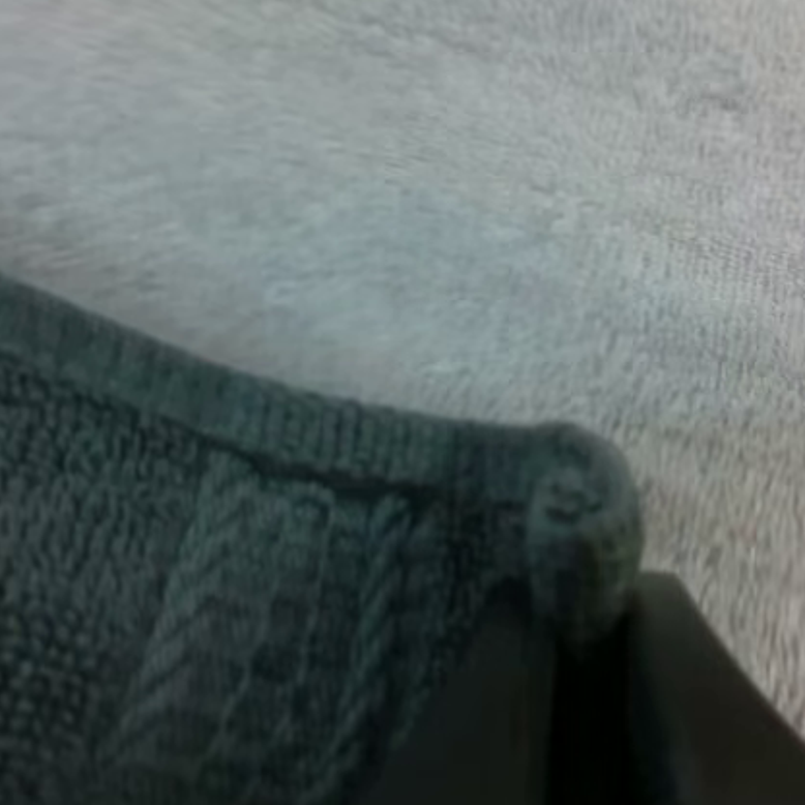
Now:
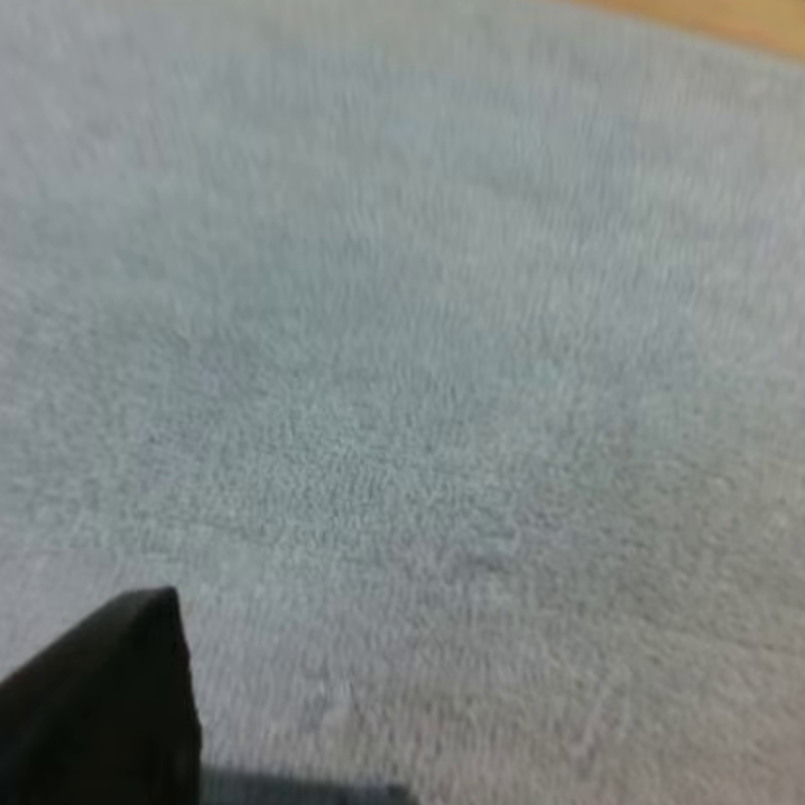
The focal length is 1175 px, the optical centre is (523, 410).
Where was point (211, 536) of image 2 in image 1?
[435, 48]
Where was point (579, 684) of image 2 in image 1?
out of view
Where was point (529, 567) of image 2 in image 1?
[766, 109]
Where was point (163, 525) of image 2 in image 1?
[385, 32]
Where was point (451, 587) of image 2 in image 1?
[683, 121]
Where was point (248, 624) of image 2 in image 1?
[473, 135]
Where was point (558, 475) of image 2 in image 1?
[799, 21]
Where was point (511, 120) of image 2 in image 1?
out of view
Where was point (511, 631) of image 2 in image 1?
[746, 169]
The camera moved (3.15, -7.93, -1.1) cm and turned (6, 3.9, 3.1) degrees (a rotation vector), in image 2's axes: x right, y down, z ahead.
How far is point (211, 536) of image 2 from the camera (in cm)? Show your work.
Match in image 1: (435, 48)
Lens distortion: small
Corrected for the turn = (435, 48) rotated by (-6, -3.9, -3.1) degrees = (341, 184)
Shift in y = 184 − 536 = -352 px
Pixels from centre = 184 − 410 = -226 px
Depth = (focal length × move down − pixels from centre × move ahead) ÷ shift = (1175 × (-7.93) − (-226) × (-1.1)) ÷ (-352) = (-9317.75 − 248.6) ÷ (-352) = -9566.35 ÷ (-352) = 27.2 cm
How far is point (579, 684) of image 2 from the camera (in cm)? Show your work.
Match in image 1: out of view, so can't triangulate
Depth by eye ≈ 27.4 cm
